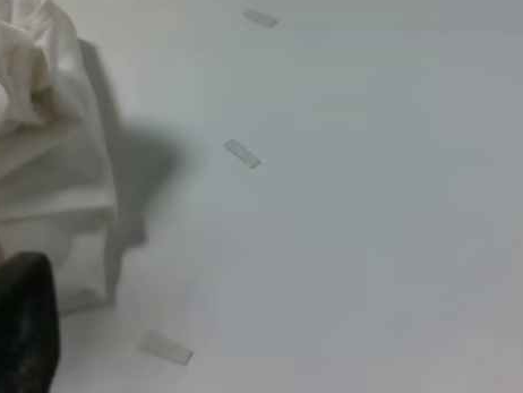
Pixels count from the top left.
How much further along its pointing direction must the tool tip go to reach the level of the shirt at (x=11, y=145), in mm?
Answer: 183 mm
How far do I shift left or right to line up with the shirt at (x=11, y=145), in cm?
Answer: Left by 13.0 cm
